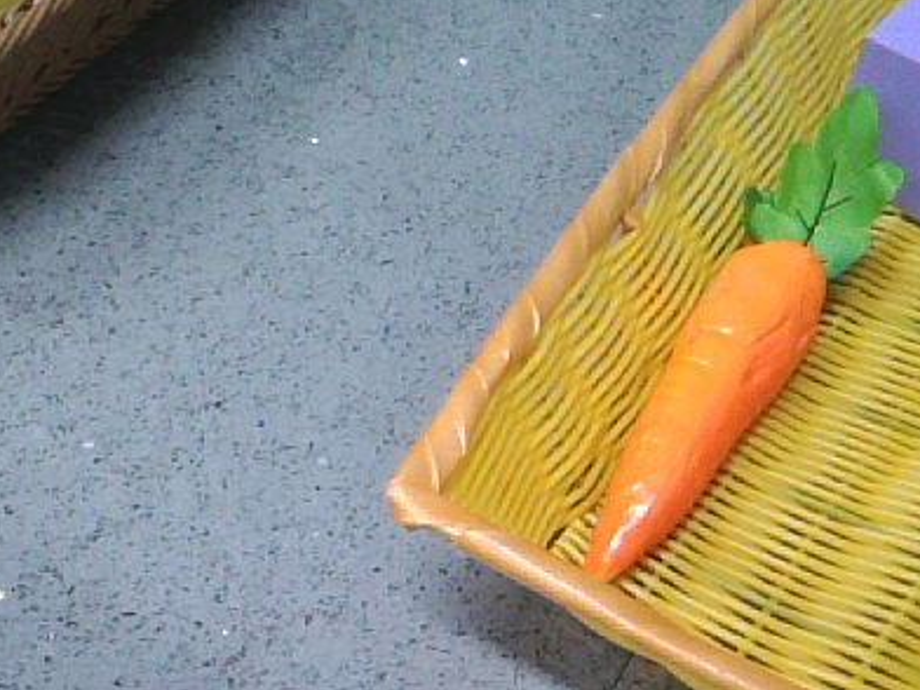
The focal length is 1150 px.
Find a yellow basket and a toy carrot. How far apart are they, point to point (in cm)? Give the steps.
Yellow basket: pixel (834, 592), depth ~ 35.3 cm
Toy carrot: pixel (749, 332), depth ~ 36.7 cm
Offset in the image plane ~ 8.4 cm
Depth offset = 36.7 - 35.3 = 1.4 cm
Distance = sqrt(offset in the image plane**2 + depth offset**2) = sqrt(8.4**2 + 1.4**2) = 8.5 cm
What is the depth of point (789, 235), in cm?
40.4
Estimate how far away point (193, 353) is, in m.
0.420
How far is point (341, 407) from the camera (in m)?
0.405
